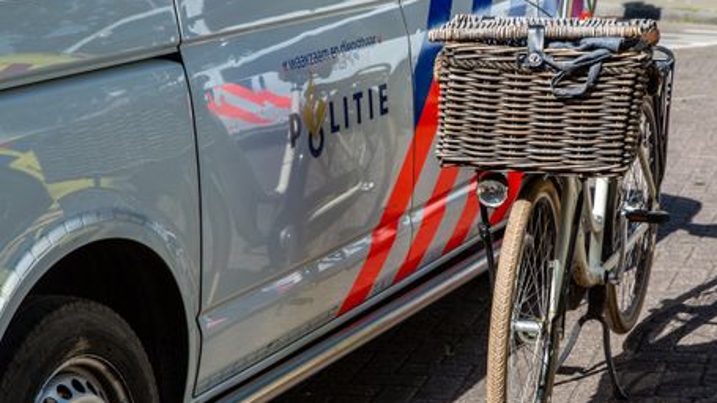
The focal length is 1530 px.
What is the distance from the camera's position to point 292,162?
170 inches

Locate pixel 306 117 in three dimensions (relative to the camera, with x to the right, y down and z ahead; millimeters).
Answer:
(-148, -241, 4396)

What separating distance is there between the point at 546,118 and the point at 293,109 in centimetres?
71

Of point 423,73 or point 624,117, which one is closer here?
point 624,117

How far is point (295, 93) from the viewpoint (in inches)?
171

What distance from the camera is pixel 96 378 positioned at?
3.69 meters

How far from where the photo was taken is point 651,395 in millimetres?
5243

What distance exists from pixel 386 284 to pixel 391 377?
0.56 meters

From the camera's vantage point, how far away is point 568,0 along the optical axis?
17.7ft

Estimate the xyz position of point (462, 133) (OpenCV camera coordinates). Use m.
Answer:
(0.29, -0.19, 4.27)

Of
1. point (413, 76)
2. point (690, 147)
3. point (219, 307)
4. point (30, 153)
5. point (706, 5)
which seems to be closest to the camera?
point (30, 153)

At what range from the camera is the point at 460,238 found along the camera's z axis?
5.67 m

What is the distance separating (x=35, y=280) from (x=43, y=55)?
49 cm

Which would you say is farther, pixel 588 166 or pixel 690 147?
pixel 690 147

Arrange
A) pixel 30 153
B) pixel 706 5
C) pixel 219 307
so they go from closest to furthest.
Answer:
pixel 30 153 → pixel 219 307 → pixel 706 5

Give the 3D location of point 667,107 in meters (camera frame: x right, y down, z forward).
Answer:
(1.13, -0.34, 5.55)

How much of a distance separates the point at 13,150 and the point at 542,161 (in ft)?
5.08

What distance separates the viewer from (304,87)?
4.38 meters

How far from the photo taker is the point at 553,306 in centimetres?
459

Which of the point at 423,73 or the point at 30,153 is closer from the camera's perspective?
the point at 30,153

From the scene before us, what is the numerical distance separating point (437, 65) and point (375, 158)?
0.61 m

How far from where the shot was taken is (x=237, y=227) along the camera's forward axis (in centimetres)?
410

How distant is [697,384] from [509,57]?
1732 mm
